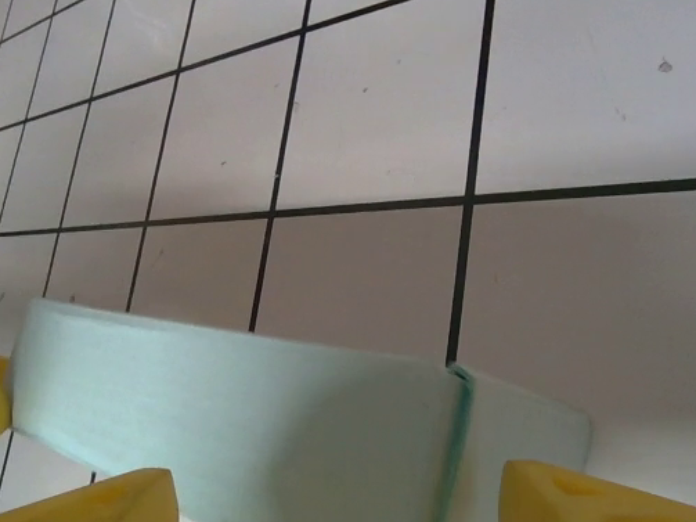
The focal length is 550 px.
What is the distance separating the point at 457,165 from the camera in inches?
8.60

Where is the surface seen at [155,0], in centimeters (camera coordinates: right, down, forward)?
(-13.4, -18.0, 38.2)

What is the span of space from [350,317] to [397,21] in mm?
137

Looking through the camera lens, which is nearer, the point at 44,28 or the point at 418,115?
the point at 418,115

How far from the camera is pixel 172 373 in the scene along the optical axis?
0.407ft

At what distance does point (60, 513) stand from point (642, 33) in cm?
21.6

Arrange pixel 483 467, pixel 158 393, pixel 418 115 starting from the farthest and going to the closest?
1. pixel 418 115
2. pixel 158 393
3. pixel 483 467

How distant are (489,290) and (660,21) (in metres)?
0.106

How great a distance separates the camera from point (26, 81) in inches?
18.64

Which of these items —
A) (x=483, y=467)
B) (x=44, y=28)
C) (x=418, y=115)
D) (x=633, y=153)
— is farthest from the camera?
(x=44, y=28)

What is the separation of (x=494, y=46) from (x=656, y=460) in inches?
6.30

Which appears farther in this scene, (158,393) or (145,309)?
(145,309)

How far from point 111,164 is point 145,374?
10.69 inches

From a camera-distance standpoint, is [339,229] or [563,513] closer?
[563,513]

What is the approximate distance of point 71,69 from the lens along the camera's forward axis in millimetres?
430

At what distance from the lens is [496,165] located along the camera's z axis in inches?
8.23

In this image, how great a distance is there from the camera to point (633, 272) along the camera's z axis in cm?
17.4

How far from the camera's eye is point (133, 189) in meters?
0.338

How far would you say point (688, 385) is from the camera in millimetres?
158

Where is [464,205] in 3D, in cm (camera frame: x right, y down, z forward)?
(4.4, -2.1, 21.2)

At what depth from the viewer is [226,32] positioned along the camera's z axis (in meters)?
0.327

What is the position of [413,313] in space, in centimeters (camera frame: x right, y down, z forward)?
(2.5, 2.0, 21.1)
